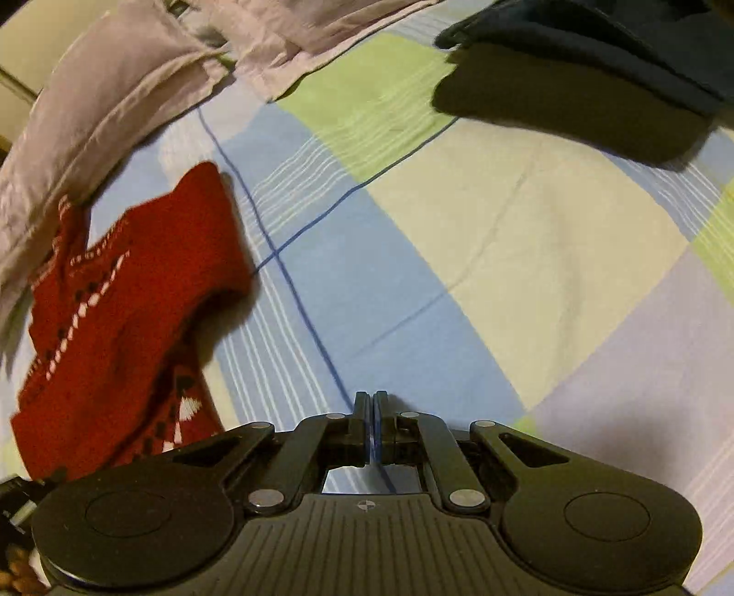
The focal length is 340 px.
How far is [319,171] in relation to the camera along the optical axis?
25.0cm

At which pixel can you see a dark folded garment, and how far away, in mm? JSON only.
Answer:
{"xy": [573, 92], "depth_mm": 169}

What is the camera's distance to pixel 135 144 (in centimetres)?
33.6

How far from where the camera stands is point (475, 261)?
194mm

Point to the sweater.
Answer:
(114, 298)

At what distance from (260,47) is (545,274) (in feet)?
1.236

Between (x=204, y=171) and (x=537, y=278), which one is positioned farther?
(x=204, y=171)

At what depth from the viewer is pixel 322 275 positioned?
0.225m

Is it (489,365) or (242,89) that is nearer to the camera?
(489,365)

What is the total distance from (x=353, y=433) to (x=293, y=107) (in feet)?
1.030

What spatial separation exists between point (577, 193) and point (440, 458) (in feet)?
0.655

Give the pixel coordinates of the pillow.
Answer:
[91,100]

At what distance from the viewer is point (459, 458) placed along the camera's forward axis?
0.238ft

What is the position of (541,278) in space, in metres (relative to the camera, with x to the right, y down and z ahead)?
(0.103, -0.026, 0.178)

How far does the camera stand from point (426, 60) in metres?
0.250

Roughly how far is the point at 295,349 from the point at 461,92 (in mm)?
224

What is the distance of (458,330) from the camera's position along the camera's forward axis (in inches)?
7.36

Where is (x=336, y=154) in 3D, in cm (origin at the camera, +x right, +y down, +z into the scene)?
(-1.9, -13.5, 24.9)

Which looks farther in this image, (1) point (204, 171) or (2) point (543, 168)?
(1) point (204, 171)

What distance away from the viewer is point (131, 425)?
0.728 feet
